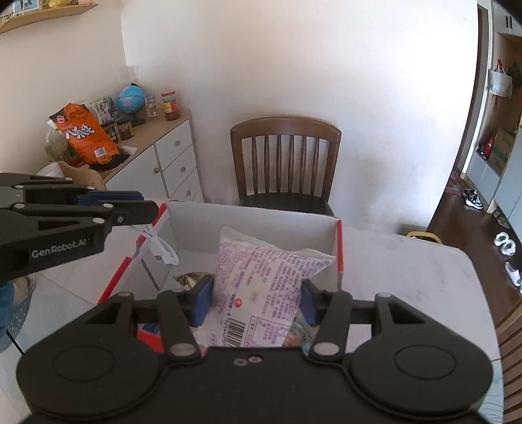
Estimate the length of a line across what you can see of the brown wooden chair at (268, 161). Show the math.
Physical span ≈ 43.3 cm
Edges: (233, 158), (335, 168)
Span in the image = sqrt((335 - 233)^2 + (168 - 158)^2) = 102 px
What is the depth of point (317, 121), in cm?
89.2
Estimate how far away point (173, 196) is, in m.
1.02
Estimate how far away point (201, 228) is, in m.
0.39
